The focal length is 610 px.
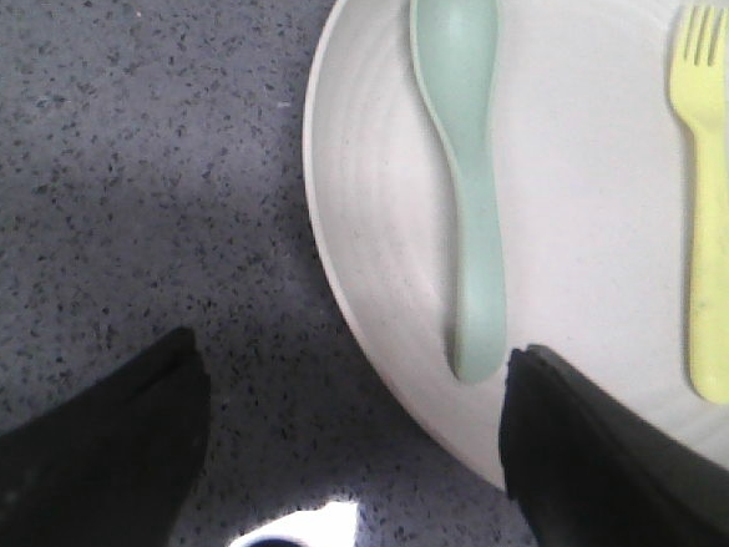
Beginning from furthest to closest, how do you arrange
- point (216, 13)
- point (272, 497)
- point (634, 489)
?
point (216, 13) > point (272, 497) > point (634, 489)

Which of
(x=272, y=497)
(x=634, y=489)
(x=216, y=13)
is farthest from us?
(x=216, y=13)

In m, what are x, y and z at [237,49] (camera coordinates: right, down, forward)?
(-0.045, -0.080, 0.214)

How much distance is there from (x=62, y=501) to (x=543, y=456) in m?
0.068

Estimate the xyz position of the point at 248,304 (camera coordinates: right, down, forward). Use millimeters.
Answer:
(-37, 10, 198)

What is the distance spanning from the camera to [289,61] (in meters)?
0.219

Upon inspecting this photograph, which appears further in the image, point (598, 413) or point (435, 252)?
point (435, 252)

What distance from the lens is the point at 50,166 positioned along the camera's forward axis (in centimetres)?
19.1

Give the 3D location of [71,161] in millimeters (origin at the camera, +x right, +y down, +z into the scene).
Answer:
(-92, -35, 193)

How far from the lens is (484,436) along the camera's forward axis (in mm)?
197

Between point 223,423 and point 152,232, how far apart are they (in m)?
0.063

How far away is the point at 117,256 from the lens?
19.1cm

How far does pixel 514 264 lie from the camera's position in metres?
0.225

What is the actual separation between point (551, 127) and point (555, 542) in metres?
0.182

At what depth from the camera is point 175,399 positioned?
0.099m

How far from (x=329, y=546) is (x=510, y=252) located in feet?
0.381

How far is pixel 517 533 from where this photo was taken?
0.678ft

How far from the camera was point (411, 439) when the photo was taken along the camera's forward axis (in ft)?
0.667

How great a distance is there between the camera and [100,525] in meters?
0.080

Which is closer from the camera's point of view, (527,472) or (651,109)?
(527,472)

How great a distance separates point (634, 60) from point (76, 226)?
22.9 cm

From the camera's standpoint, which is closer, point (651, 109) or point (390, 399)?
point (390, 399)

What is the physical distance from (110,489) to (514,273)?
17.0 centimetres
